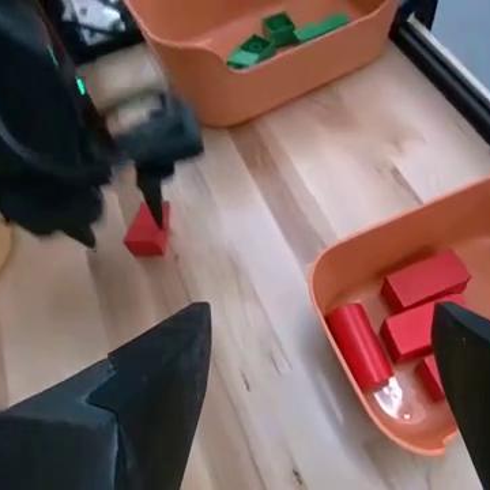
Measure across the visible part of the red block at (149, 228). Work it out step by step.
Physical size ≈ 3.3 cm
Endpoints: (130, 227), (167, 229)
Apparent size = √((167 - 130)² + (229 - 227)²) = 37 px
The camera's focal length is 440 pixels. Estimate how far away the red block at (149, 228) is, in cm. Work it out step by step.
Distance from the camera = focal length × physical size / apparent size = 440 × 3.3 / 37 = 39.2 cm
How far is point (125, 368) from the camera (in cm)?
7.1
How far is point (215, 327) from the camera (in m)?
0.369
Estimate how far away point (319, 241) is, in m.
0.400
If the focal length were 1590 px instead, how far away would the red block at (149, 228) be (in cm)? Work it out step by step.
Distance from the camera = focal length × physical size / apparent size = 1590 × 3.3 / 37 = 141.8 cm
